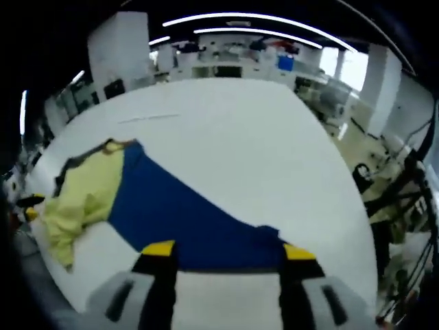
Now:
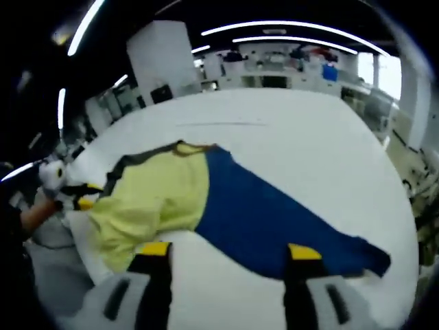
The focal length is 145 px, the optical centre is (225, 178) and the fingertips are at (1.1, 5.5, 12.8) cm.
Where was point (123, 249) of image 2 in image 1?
[64, 243]
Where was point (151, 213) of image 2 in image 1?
[77, 209]
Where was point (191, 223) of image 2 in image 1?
[104, 214]
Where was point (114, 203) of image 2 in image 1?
[56, 204]
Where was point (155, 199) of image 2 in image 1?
[81, 195]
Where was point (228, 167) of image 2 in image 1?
[139, 161]
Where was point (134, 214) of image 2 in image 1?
[67, 211]
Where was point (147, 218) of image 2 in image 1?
[76, 214]
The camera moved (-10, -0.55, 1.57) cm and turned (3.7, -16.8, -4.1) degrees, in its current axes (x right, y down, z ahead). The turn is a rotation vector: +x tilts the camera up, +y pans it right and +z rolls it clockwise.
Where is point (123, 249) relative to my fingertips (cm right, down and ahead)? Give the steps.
Same point in image 1: (64, 243)
Lens distortion: too large to triangulate
Depth ≈ 17.2 cm
Right of the camera ≈ -16.8 cm
Down from the camera ≈ 11.8 cm
From the fingertips = (right, down, depth) - fingertips = (-16.8, 11.8, 17.2) - (1.1, 5.5, 12.8) = (-17.9, 6.3, 4.4) cm
Would closing now pinch that exact spot? no
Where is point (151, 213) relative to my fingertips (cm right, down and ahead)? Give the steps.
Same point in image 1: (77, 209)
Lens distortion: too large to triangulate
Depth ≈ 19.9 cm
Right of the camera ≈ -11.6 cm
Down from the camera ≈ 5.5 cm
From the fingertips = (right, down, depth) - fingertips = (-11.6, 5.5, 19.9) - (1.1, 5.5, 12.8) = (-12.7, 0.0, 7.1) cm
Would closing now pinch that exact spot? no
